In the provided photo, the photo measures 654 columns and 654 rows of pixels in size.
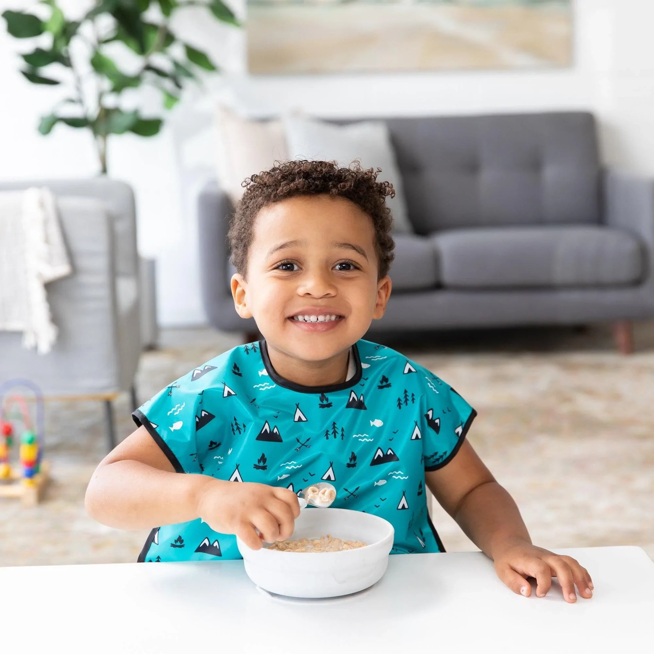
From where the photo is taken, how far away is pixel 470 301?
3.15 m

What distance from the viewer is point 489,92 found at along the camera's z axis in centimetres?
385

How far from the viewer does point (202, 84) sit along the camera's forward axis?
12.3ft

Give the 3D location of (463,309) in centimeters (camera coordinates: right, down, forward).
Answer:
(49, -6, 316)

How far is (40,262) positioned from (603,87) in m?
2.74

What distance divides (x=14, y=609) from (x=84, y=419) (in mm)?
2069

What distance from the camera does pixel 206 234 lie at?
307 cm

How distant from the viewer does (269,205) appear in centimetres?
87

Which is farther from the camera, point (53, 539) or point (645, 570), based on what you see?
point (53, 539)

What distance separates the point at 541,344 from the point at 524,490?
1539mm

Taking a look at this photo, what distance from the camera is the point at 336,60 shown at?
12.4ft

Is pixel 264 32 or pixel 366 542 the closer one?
pixel 366 542

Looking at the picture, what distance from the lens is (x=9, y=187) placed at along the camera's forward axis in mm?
2518

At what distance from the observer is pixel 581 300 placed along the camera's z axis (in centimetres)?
314

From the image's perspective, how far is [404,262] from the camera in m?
3.06

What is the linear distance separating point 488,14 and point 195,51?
49.4 inches

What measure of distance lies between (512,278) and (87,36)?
6.93 feet

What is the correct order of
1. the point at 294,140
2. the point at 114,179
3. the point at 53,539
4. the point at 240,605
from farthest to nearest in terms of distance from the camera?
1. the point at 294,140
2. the point at 114,179
3. the point at 53,539
4. the point at 240,605

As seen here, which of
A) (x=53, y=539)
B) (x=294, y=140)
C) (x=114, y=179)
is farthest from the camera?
(x=294, y=140)

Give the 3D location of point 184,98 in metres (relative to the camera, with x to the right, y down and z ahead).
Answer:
(-0.61, -0.98, 3.76)

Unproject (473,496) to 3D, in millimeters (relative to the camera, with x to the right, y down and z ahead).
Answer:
(144, 166, 864)

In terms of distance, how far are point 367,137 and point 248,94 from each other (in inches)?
26.7

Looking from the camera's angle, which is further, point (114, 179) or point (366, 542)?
point (114, 179)
